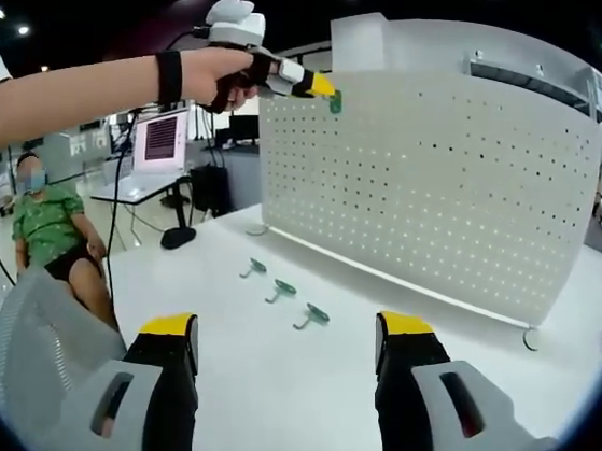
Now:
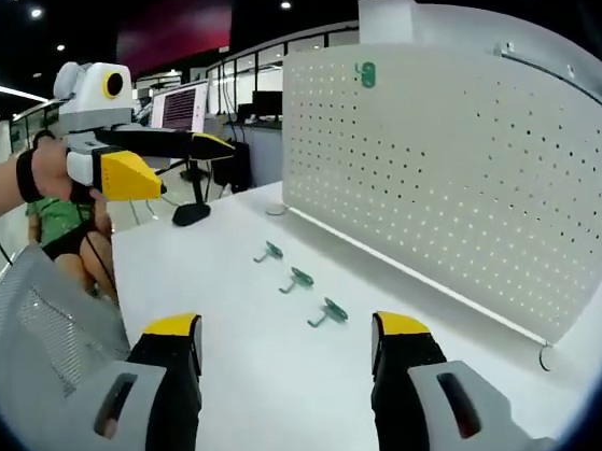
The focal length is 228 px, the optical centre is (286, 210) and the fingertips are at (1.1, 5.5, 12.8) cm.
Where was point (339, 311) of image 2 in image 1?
[321, 314]
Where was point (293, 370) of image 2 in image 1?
[283, 369]
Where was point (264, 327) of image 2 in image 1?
[253, 333]
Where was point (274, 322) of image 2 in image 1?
[262, 328]
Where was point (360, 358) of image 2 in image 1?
[344, 355]
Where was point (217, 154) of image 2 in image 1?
[197, 179]
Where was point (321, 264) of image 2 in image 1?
[302, 275]
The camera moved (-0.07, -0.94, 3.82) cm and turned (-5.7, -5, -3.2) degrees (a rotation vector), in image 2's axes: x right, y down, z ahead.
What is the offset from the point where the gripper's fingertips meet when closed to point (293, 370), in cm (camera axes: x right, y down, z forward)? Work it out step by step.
Same point in image 1: (283, 369)
Lens distortion: large, but it has little effect on this depth
Without the rotation = (283, 369) rotated by (5.7, 5, 3.2) degrees = (295, 338)
Disparity in y = 338 - 370 = -32 px
Pixels from centre = 338 - 210 = 128 px
Depth = (focal length · move down - pixels from centre · move ahead) / disparity = (228 · (-0.94) - 128 · 3.82) / (-32) = (-214.32 - 488.96) / (-32) = -703.28 / (-32) = 22.0 cm
Right of the camera ≈ 0.8 cm
Down from the camera ≈ 18.9 cm
From the fingertips = (right, down, depth) - fingertips = (0.8, 18.9, 22.0) - (1.1, 5.5, 12.8) = (-0.3, 13.4, 9.2) cm
Between the fingers? no
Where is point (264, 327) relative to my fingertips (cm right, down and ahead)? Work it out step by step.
Same point in image 1: (253, 333)
Lens distortion: too large to triangulate
Depth ≈ 26.8 cm
Right of the camera ≈ -2.9 cm
Down from the camera ≈ 15.3 cm
From the fingertips = (right, down, depth) - fingertips = (-2.9, 15.3, 26.8) - (1.1, 5.5, 12.8) = (-4.0, 9.8, 14.0) cm
Between the fingers? no
